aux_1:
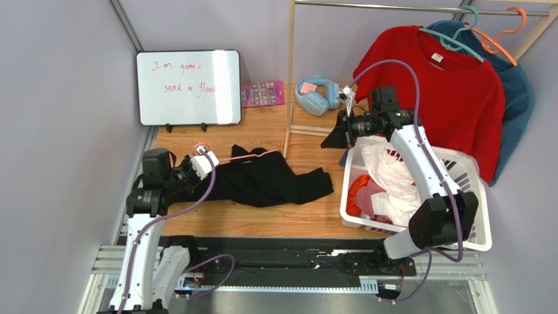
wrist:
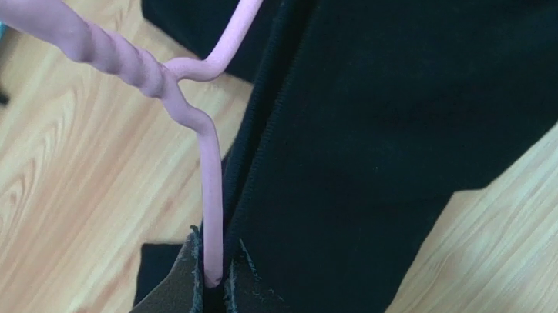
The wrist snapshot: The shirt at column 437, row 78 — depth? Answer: 278 millimetres.
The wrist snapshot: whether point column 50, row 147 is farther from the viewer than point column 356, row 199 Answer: Yes.
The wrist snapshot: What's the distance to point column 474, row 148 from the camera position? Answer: 293 millimetres.
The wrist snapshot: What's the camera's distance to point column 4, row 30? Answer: 388 millimetres.
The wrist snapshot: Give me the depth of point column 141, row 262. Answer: 351 millimetres.
